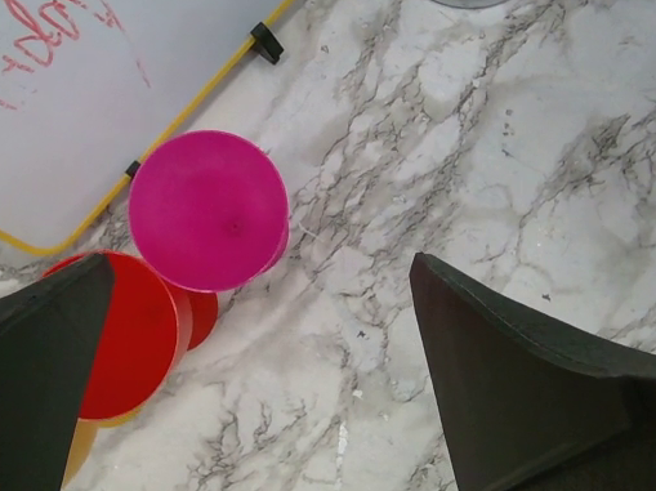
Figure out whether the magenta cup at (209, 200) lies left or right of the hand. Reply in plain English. Compared with the jaws, the magenta cup at (209, 200) is off to the left.
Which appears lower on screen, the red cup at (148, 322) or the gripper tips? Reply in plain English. In the image, the red cup at (148, 322) appears lower than the gripper tips.
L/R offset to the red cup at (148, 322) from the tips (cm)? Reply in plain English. Compared with the fingertips, the red cup at (148, 322) sits off to the side by 7.8 cm left.
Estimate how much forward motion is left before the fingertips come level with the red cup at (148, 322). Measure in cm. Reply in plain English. The red cup at (148, 322) lies ahead of the gripper tips, along the gripper axis, by 6.4 cm.
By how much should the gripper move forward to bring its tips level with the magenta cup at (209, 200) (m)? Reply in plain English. The forward distance from the fingertips along the gripper's pointing direction to the magenta cup at (209, 200) is 0.138 m.
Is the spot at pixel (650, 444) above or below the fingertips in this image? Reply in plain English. In the image, the spot at pixel (650, 444) is below the fingertips.
